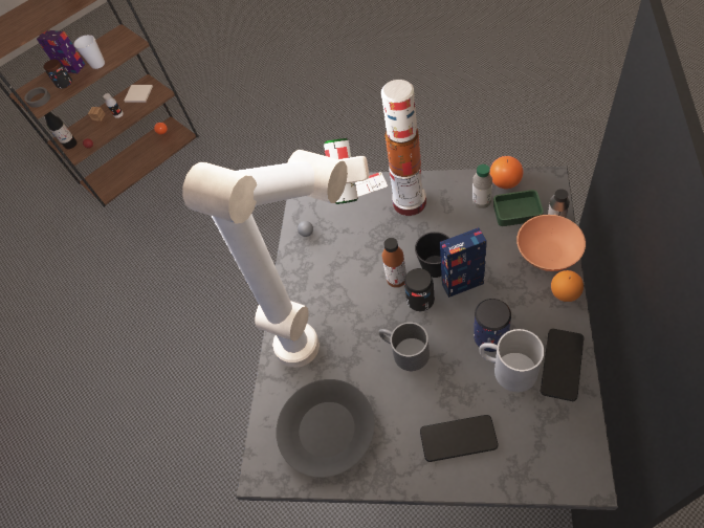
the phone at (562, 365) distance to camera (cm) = 124
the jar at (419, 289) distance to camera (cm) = 130
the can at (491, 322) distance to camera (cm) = 121
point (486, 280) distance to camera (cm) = 139
